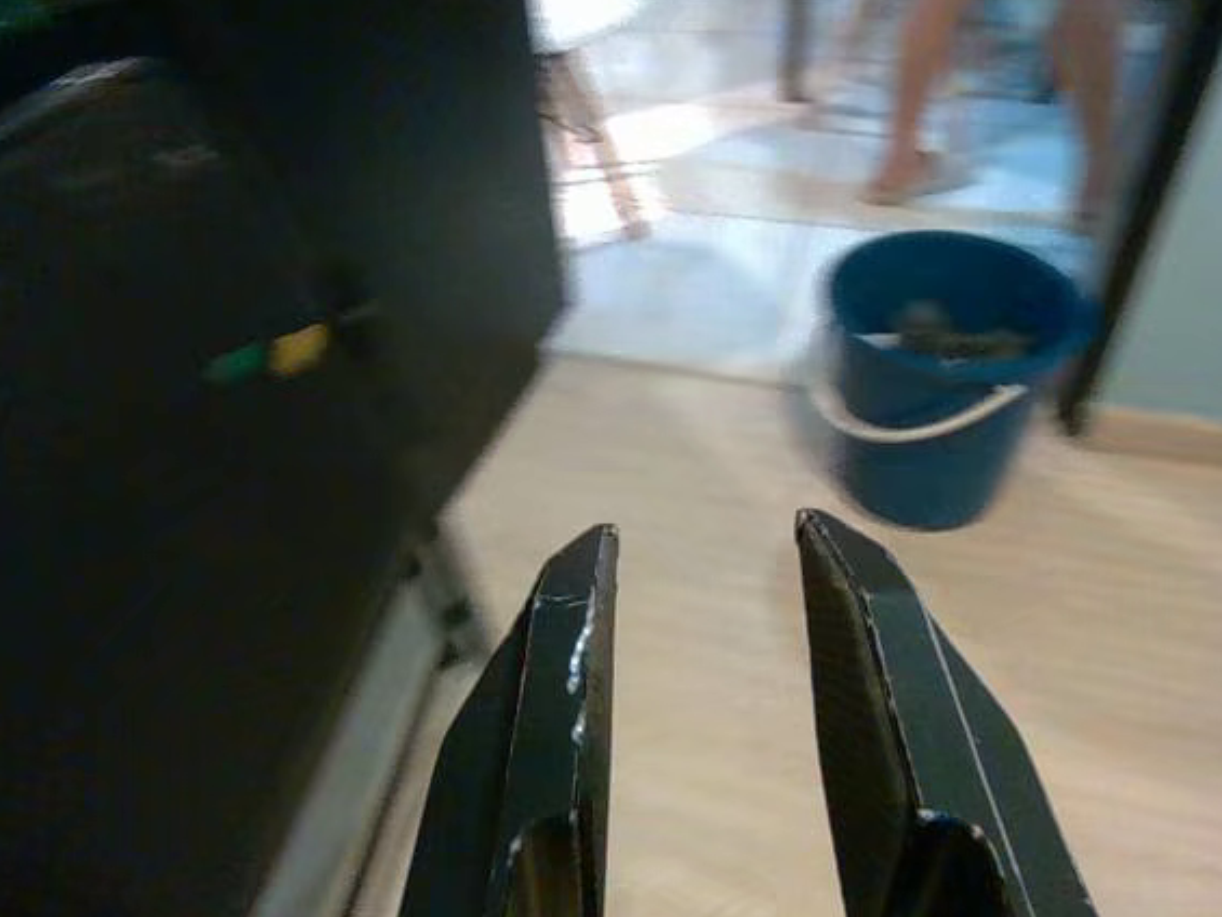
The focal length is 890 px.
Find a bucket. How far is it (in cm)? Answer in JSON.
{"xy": [928, 429], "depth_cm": 89.3}
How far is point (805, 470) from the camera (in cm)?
113.0
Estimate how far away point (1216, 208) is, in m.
0.93
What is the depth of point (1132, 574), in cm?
98.3
